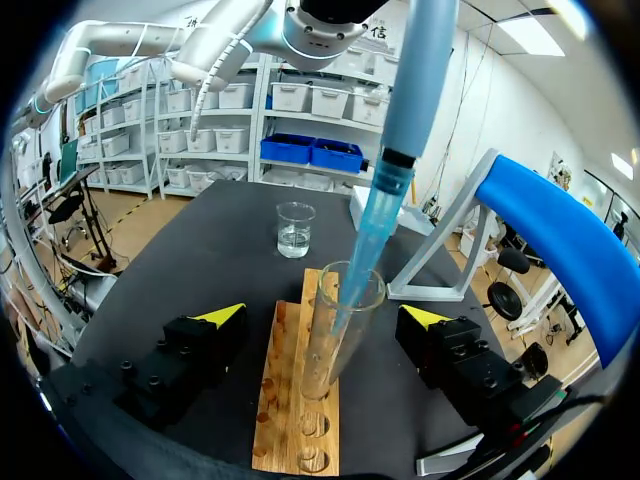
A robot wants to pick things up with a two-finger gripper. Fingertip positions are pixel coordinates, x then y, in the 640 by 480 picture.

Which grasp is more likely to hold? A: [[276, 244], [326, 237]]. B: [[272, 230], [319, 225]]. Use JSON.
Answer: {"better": "B", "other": "slips"}

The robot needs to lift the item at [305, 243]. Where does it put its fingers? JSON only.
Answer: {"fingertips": [[270, 223], [318, 227]]}

